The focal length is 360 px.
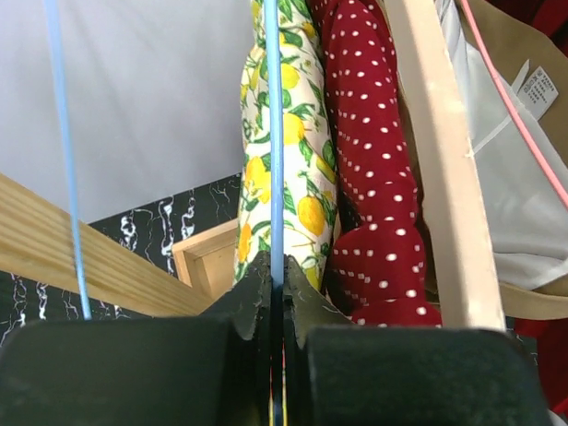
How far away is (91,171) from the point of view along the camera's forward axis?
1.729 ft

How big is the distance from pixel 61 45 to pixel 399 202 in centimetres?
36.6

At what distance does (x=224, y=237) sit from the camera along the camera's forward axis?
549 millimetres

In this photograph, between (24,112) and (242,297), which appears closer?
(242,297)

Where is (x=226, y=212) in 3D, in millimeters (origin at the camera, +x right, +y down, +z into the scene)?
(-97, -1, 609)

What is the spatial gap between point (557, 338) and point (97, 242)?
43.8 cm

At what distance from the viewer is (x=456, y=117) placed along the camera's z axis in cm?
10.2

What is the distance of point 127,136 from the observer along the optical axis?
1.606 feet

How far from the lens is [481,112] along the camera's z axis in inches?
13.08

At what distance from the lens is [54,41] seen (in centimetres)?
34.6

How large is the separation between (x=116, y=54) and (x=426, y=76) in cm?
38.1

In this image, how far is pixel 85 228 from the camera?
24.3 centimetres

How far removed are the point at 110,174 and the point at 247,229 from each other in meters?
0.42

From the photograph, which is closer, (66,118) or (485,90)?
(485,90)

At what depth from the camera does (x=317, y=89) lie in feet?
0.77

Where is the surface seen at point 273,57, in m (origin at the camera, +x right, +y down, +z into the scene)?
(-0.004, -0.052, 0.120)

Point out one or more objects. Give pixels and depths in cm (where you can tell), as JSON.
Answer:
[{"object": "wooden hanger", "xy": [441, 176]}, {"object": "thin blue hanger wire", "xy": [272, 130]}, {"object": "lemon-print garment", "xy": [302, 185], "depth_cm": 20.4}, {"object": "red dotted garment", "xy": [376, 176], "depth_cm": 18.2}]

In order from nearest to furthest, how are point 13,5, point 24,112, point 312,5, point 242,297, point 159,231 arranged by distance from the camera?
point 242,297, point 312,5, point 13,5, point 24,112, point 159,231
